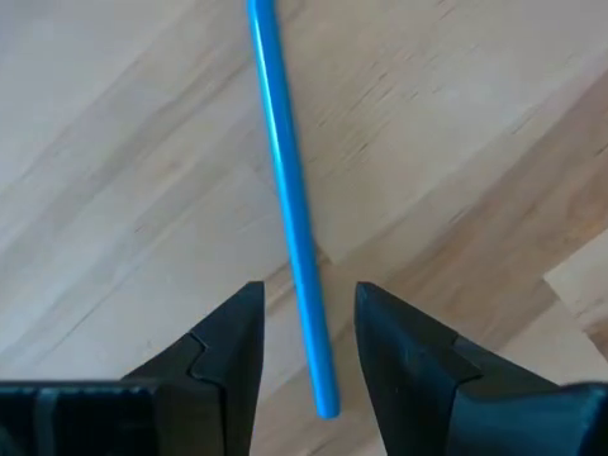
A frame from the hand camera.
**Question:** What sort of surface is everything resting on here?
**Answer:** It's a flat, light brown wooden surface with visible grain.

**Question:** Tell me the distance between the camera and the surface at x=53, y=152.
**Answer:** 12.1 cm

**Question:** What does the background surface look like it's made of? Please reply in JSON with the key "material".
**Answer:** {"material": "wood"}

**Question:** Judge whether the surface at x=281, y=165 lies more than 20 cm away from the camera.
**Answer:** no

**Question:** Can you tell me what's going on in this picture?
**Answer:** A long, thin blue stick lies on a light wooden surface, with its lower end between the two black fingers of a gripper.

